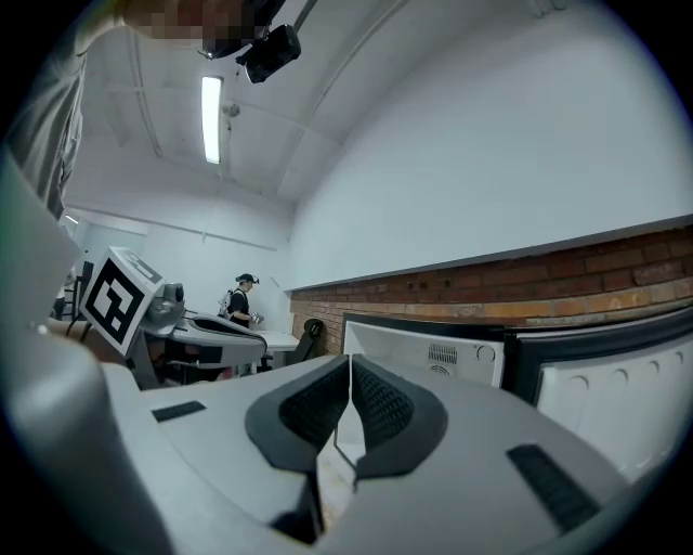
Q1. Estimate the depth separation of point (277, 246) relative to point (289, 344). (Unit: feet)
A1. 3.2 ft

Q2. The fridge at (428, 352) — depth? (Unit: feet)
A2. 1.4 ft

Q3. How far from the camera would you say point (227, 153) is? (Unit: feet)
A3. 6.0 ft

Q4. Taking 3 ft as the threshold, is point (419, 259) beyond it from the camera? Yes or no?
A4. no

